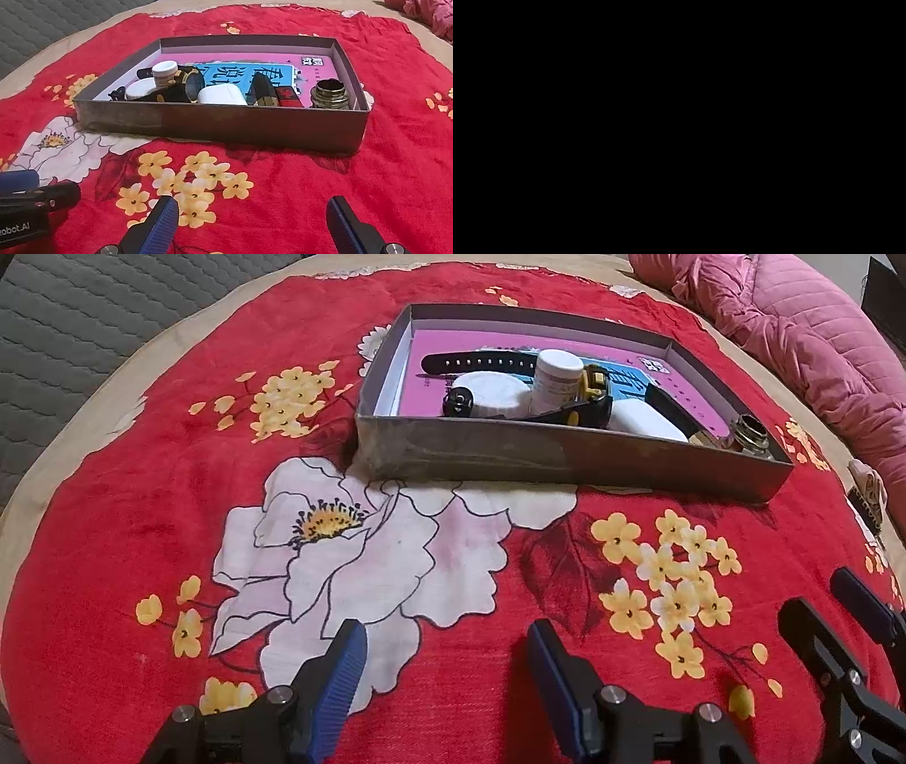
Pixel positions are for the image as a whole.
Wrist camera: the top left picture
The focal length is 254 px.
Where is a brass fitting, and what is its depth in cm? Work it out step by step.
Location: (329, 96)
Edges: (310, 94), (347, 94)
Apparent size = 347 − 310 = 37 px
Physical size ≈ 3.3 cm
Depth = focal length × physical size / apparent size = 254 × 3.3 / 37 = 22.7 cm
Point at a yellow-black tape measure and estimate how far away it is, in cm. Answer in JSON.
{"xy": [187, 86], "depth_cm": 23.9}
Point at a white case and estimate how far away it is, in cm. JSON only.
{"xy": [222, 96], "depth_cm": 23.6}
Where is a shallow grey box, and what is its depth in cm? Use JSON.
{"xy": [218, 124], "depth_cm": 21.4}
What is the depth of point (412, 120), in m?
0.239
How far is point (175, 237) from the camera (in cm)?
14.7
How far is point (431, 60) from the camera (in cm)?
40.0
